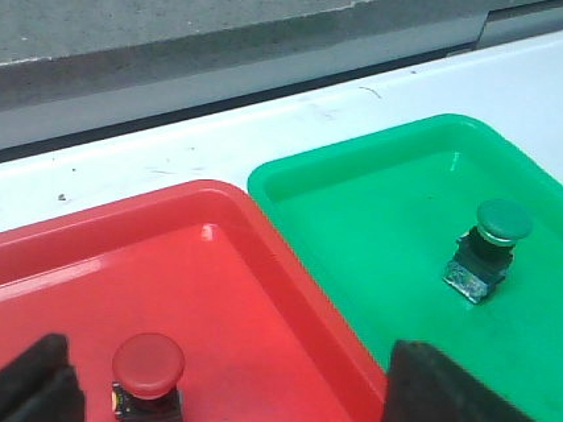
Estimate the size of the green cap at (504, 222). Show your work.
True span ~ 3.8 cm
Edge pixels: (477, 222), (532, 222)
Span in the image = 532 - 477 = 55 px
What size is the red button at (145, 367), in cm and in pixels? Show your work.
True span ~ 3.6 cm
Edge pixels: (124, 388), (172, 341)
Span in the image = sqrt((172 - 124)**2 + (388 - 341)**2) = 67 px
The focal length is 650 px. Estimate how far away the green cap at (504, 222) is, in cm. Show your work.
Distance = focal length * true span / span in the image = 650 * 3.8 / 55 = 44.9 cm
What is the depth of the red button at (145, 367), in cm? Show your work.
Distance = focal length * true span / span in the image = 650 * 3.6 / 67 = 34.9 cm
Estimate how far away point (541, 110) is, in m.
0.704
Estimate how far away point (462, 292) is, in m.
0.499
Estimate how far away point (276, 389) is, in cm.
42.5
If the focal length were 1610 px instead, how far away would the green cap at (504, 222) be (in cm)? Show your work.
Distance = focal length * true span / span in the image = 1610 * 3.8 / 55 = 111.2 cm
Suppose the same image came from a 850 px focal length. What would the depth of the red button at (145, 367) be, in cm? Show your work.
Distance = focal length * true span / span in the image = 850 * 3.6 / 67 = 45.7 cm
